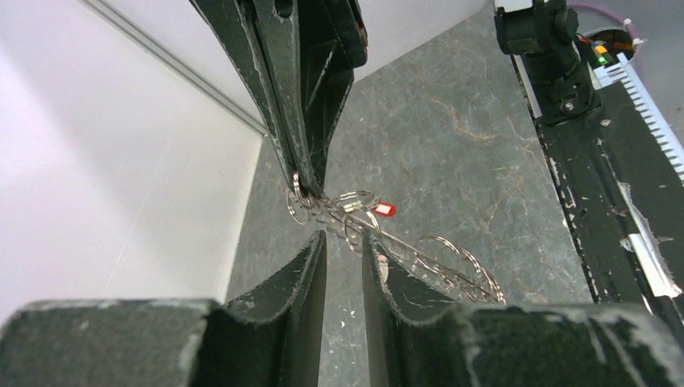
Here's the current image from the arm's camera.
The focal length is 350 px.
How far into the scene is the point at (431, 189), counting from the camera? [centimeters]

58.5 centimeters

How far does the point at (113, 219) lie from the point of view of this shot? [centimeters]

69.6 centimeters

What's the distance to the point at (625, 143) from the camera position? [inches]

16.9 inches

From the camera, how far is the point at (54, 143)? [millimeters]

652 millimeters

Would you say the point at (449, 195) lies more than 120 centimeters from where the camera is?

no

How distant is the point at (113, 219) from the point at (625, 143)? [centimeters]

86.8 centimeters

